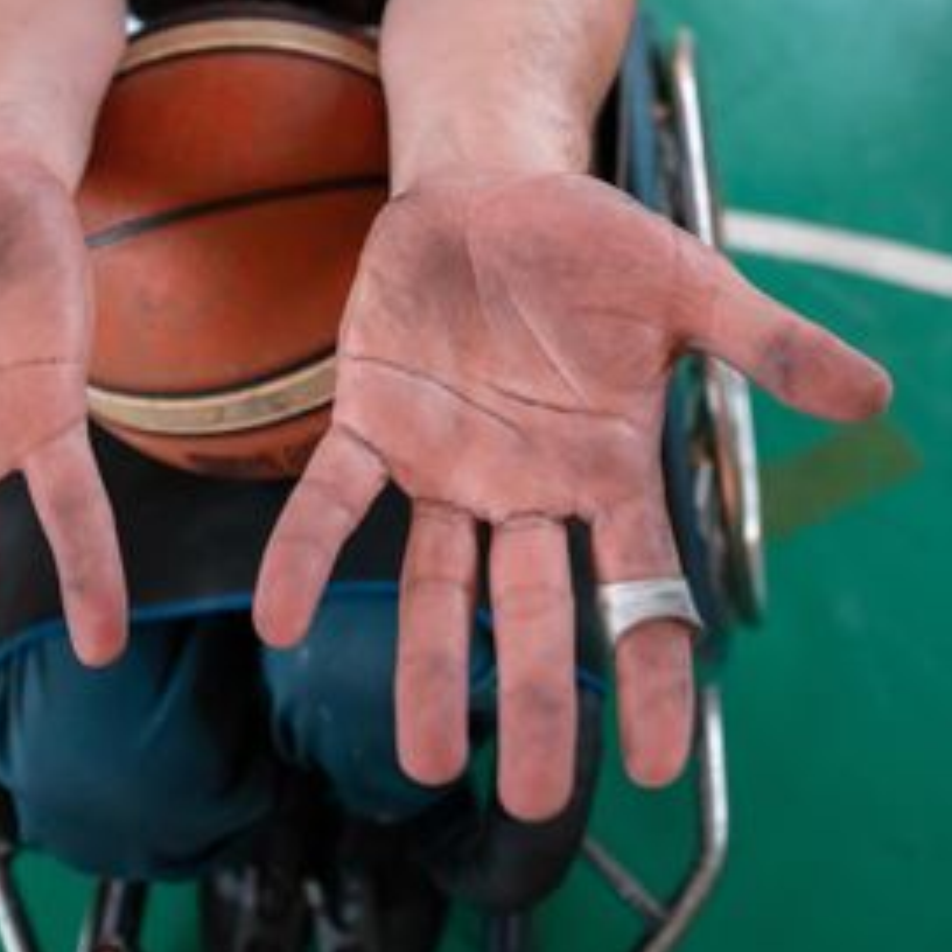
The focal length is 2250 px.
So is the orange basketball at [229, 236] further from the camera than 10ft, would you say?
A. Yes B. No
-> B
What's the range from the camera to the wheelchair wheel at [719, 383]?
A. 2.3ft B. 4.4ft C. 8.4ft
-> B
Depth comparison between the surface at [607, 15] and the surface at [792, 481]: which is farther?
A. the surface at [607, 15] B. the surface at [792, 481]
-> B
How far off is the surface at [810, 659] from whoever took this picture?
A. 5.7ft B. 3.9ft
-> A
Tell me the distance between the wheelchair wheel at [719, 383] and the orange basketball at [229, 236].
A. 1.0ft B. 1.8ft C. 3.2ft
-> A
What distance separates the surface at [768, 768] from the camera?
A. 3.6ft B. 5.6ft C. 2.3ft
-> B
